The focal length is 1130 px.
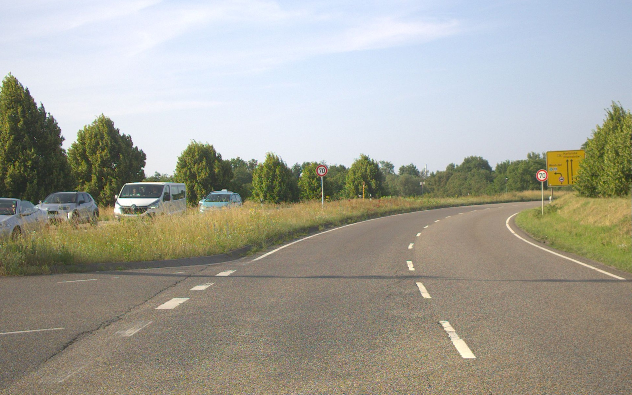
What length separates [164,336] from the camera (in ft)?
39.4

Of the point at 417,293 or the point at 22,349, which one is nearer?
the point at 22,349

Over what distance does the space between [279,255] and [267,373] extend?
17.7 meters

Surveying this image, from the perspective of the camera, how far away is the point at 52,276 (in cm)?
1980

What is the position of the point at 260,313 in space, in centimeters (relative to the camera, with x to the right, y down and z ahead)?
(-69, 154, 1455)

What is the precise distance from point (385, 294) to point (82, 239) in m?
8.82

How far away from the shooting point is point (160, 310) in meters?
14.8

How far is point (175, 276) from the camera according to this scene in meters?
20.4

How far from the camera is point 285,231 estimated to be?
117 feet

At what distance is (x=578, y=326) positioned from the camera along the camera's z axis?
13251 millimetres

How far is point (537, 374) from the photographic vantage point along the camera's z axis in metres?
9.75

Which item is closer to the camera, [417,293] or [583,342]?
[583,342]

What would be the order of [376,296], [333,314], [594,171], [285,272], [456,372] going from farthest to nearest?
[594,171] > [285,272] > [376,296] > [333,314] > [456,372]

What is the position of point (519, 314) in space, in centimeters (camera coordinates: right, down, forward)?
(267, 155, 1464)

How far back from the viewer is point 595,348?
11.4 m

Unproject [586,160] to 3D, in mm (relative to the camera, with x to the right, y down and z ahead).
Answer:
(17674, -2123, 73113)

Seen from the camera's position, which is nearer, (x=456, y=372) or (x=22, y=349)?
(x=456, y=372)

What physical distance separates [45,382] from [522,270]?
50.1 feet

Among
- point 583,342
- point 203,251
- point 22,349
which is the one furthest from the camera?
point 203,251

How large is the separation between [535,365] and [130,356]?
3.76 meters

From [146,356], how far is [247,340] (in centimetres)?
160

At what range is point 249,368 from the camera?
9.91 m

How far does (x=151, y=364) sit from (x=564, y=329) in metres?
5.19
